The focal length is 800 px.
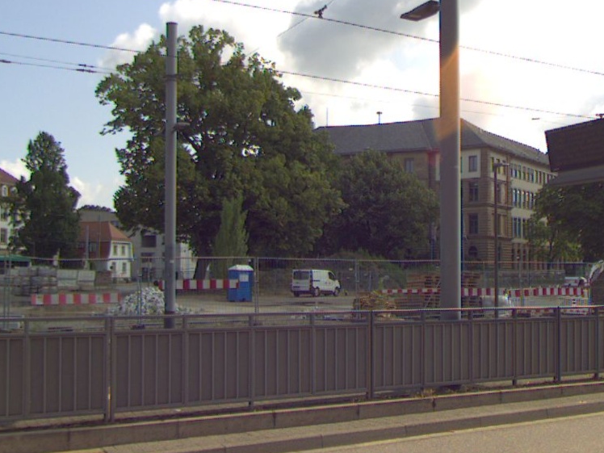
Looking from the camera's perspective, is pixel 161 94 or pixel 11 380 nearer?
pixel 11 380

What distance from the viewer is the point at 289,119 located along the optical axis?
2563 inches

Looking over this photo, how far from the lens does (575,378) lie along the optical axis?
32.9ft

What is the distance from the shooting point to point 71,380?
286 inches

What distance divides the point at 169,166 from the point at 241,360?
172ft

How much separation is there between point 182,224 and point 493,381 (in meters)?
55.7

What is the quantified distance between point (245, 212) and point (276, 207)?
37.5 feet

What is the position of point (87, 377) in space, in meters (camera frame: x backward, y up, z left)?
(-7.30, -1.32, 1.94)

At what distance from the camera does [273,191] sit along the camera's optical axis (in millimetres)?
62459

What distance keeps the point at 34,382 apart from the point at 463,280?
867 inches

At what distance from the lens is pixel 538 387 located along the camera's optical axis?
9.78m

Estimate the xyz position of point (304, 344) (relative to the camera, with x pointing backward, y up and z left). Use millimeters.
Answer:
(-8313, -1188, -25)

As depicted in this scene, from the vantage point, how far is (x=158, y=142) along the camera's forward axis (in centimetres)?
6474

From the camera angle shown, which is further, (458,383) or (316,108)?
(316,108)

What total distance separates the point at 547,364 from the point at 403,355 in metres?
2.29

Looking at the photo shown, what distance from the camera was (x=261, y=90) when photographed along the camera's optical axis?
62983mm

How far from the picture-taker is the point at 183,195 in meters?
61.4

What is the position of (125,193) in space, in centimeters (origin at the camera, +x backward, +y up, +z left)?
(-6653, 265, 1446)

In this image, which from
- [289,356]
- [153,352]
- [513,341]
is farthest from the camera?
[513,341]

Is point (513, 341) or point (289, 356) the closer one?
point (289, 356)

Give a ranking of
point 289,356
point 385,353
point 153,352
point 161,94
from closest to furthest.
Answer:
point 153,352 → point 289,356 → point 385,353 → point 161,94

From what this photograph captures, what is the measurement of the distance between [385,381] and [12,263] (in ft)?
238

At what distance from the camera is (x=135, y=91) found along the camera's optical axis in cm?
6082
